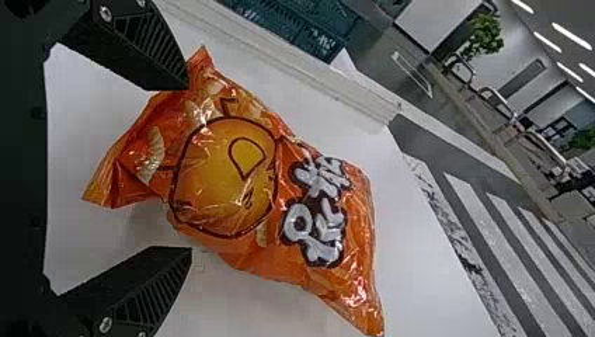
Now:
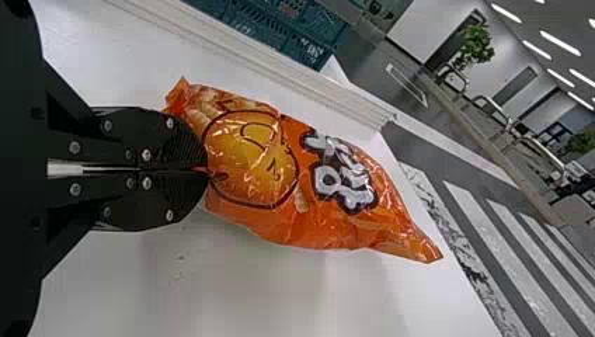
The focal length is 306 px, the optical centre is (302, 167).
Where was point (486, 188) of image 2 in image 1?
[486, 182]
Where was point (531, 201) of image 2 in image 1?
[530, 196]
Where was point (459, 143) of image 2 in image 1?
[462, 135]
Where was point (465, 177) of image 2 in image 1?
[466, 169]
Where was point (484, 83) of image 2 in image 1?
[491, 73]
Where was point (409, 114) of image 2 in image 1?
[413, 104]
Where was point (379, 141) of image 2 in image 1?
[387, 136]
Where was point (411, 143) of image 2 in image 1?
[415, 135]
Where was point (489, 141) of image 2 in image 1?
[492, 133]
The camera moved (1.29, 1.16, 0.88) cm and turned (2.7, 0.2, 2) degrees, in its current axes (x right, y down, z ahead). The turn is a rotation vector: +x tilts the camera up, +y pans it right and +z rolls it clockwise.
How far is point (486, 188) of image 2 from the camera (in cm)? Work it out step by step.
In image 1: (486, 182)
Lens distortion: small
With the camera's turn undone = (486, 182) rotated by (-2.7, -0.2, -2) degrees = (486, 190)
Parallax in y = 190 - 188 = 2 px, too small to triangulate
Depth by eye ≈ 401.6 cm
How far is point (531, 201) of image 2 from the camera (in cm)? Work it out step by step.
In image 1: (530, 196)
Lens distortion: small
With the camera's turn undone = (530, 196) rotated by (-2.7, -0.2, -2) degrees = (531, 203)
Parallax in y = 203 - 201 = 2 px, too small to triangulate
Depth by eye ≈ 526.1 cm
